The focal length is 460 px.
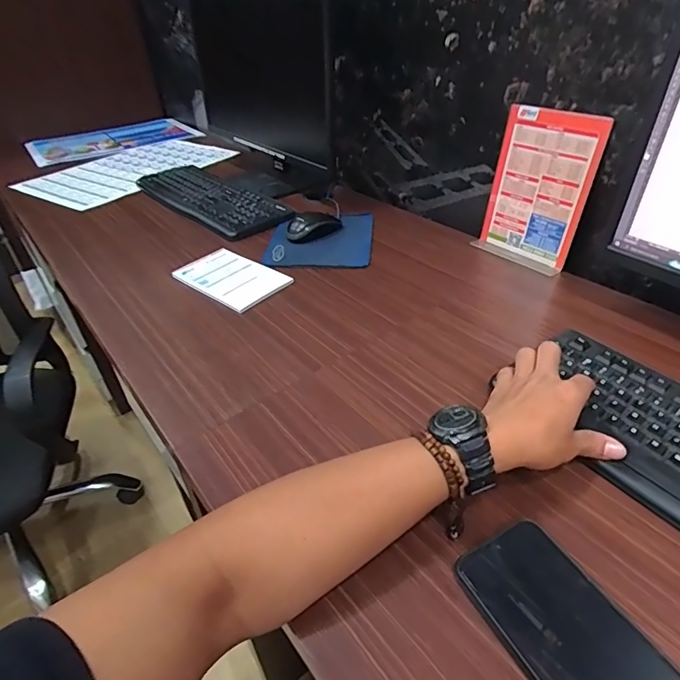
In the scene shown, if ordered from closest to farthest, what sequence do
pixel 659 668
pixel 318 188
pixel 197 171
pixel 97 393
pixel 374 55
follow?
pixel 659 668, pixel 374 55, pixel 318 188, pixel 197 171, pixel 97 393

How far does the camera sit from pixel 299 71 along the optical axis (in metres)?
1.229

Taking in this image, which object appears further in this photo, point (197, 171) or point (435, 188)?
point (197, 171)

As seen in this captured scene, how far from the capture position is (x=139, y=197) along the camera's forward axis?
108.3 centimetres

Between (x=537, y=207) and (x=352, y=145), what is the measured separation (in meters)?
0.477

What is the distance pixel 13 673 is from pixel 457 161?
825 mm

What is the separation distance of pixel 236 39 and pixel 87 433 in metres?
1.216

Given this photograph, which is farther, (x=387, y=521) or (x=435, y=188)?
(x=435, y=188)

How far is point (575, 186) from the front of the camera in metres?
0.642

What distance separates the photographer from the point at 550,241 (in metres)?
0.694

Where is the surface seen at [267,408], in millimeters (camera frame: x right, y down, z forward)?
(-81, 77, 514)

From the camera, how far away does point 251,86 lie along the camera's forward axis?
1201 millimetres

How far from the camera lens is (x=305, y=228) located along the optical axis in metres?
0.795

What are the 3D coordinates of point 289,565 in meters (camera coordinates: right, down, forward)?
(-0.034, 0.148, 0.300)

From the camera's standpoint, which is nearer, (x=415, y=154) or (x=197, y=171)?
(x=415, y=154)

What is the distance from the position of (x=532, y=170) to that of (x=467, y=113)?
0.151 m

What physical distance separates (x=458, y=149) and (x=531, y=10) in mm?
212

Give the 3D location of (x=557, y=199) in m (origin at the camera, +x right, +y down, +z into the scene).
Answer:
(0.318, -0.206, 0.667)

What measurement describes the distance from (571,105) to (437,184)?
27.8 centimetres

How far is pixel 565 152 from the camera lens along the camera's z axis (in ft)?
2.099

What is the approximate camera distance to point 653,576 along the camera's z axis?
34.2 cm

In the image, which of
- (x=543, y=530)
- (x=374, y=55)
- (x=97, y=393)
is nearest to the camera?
(x=543, y=530)

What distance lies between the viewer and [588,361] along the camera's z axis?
500 mm
